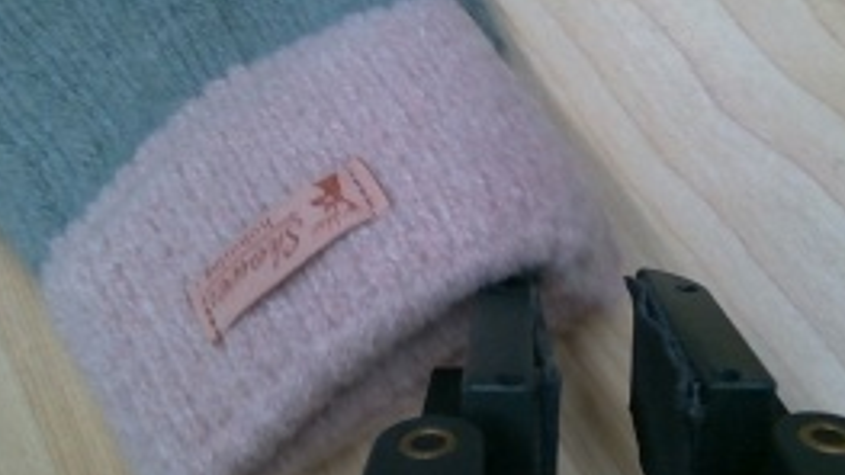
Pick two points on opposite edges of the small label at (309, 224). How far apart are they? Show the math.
Real size ≈ 3.8 cm
Opposite edges: (197, 312), (372, 175)
Apparent size = √((372 - 197)² + (312 - 175)²) = 222 px
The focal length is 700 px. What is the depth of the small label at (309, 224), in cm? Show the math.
Depth = focal length · real size / apparent size = 700 · 3.8 / 222 = 12.0 cm
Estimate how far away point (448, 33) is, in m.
0.125
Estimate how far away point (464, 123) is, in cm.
11.6
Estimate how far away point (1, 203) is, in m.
0.141
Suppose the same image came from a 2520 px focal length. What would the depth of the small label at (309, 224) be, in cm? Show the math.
Depth = focal length · real size / apparent size = 2520 · 3.8 / 222 = 43.1 cm
